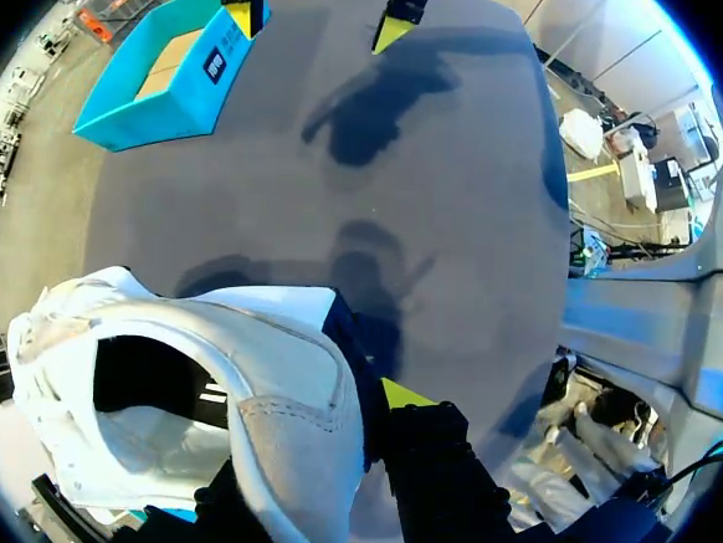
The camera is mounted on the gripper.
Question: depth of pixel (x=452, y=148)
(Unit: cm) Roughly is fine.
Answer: 36 cm, roughly.

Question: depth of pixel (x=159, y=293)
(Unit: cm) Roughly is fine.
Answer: 34 cm, roughly.

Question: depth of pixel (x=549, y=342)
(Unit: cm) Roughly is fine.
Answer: 36 cm, roughly.

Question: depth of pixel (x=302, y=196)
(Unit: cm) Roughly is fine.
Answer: 35 cm, roughly.

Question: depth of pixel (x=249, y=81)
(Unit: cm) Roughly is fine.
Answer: 35 cm, roughly.

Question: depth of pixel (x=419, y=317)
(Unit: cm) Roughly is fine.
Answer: 35 cm, roughly.

